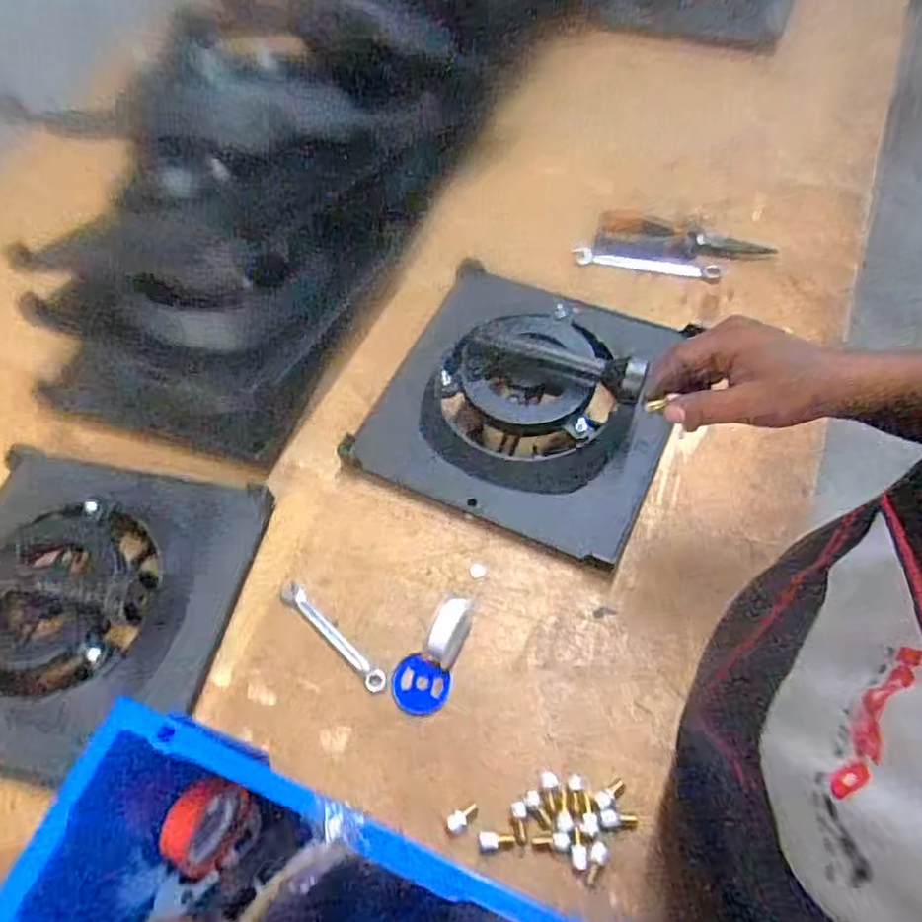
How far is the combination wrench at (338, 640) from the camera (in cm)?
62.0
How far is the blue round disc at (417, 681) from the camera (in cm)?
59.5
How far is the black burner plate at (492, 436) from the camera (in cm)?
69.9
